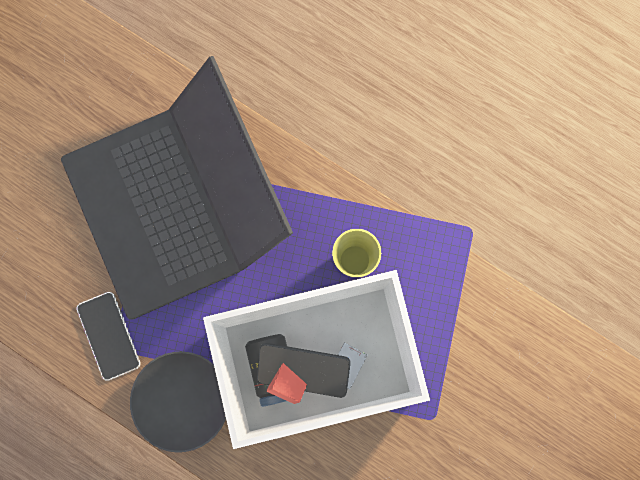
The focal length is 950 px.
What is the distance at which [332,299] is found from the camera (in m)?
1.595

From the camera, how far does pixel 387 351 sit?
5.361 ft

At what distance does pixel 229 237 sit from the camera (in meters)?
1.640

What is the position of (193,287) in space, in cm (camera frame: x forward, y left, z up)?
(164.2, 21.9, -8.2)

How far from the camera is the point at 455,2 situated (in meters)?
2.441

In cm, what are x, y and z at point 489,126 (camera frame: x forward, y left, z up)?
(239.7, -42.8, 28.7)

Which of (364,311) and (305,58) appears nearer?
(364,311)

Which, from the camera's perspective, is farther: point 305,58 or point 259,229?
point 305,58

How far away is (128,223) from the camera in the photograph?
1.658 meters

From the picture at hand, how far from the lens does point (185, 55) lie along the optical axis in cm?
242.7

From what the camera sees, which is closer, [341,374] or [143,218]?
[341,374]

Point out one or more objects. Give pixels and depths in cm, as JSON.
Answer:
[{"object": "cup", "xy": [356, 252], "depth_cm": 165.6}, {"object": "phone", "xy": [108, 336], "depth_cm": 163.6}]

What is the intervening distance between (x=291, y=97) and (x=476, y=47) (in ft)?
1.608

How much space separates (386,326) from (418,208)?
777 millimetres

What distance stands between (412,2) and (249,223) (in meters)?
1.106

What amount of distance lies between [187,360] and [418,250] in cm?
44.2

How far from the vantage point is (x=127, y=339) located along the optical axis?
163.5 cm

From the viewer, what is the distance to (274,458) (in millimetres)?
1615
